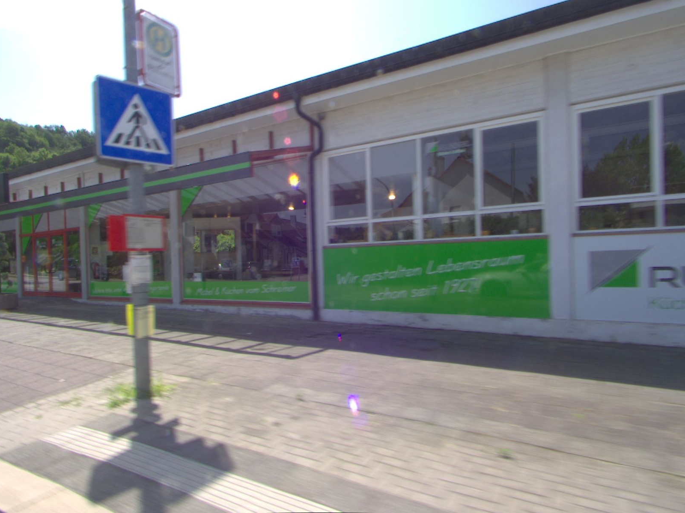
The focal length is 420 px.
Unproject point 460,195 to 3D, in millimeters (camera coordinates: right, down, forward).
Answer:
(2766, -1374, 10099)

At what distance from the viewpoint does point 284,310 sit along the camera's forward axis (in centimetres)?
925

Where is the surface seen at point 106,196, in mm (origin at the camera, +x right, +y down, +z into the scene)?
(-5312, -1298, 9172)

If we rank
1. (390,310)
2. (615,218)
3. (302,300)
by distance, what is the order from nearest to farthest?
(390,310) → (302,300) → (615,218)

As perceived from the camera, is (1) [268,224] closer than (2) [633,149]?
No

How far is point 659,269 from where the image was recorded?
6.13m

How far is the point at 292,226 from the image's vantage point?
17.1 m

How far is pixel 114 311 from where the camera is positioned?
36.0ft

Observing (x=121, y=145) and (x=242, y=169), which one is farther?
(x=242, y=169)

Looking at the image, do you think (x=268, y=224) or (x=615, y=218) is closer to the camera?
(x=615, y=218)

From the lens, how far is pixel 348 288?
852cm

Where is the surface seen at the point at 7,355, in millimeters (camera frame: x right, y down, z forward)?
(-5030, 1418, 5989)

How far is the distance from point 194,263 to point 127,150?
308 inches

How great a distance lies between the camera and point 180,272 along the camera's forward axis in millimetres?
11026

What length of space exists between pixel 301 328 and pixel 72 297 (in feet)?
33.0

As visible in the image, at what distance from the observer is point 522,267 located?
700cm

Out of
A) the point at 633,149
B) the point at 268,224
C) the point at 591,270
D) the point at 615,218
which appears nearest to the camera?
the point at 591,270

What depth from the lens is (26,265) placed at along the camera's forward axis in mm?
15412

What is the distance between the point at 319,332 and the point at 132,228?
42.2ft

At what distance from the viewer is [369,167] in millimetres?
8399

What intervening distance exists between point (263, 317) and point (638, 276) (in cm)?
688

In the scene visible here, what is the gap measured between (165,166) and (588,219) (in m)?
12.4

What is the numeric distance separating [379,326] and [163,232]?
8217 millimetres
